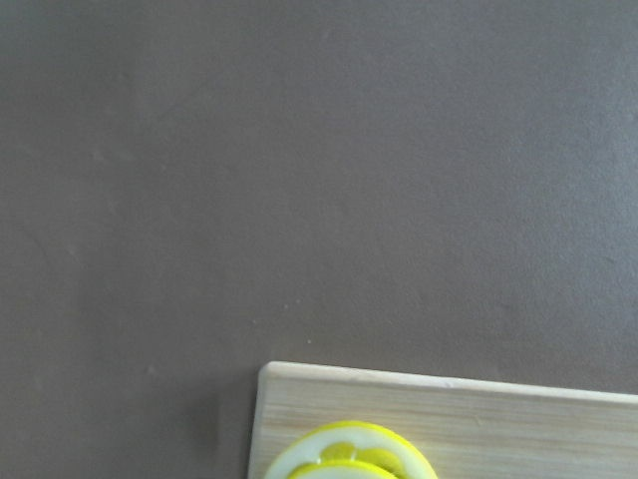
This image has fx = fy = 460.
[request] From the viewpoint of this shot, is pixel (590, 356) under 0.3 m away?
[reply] Yes
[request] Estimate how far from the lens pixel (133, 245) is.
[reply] I'd estimate 0.186 m.
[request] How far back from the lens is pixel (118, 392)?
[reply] Close to 0.176 m.
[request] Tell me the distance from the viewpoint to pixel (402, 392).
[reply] Approximately 0.161 m.
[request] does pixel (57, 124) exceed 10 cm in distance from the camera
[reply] Yes
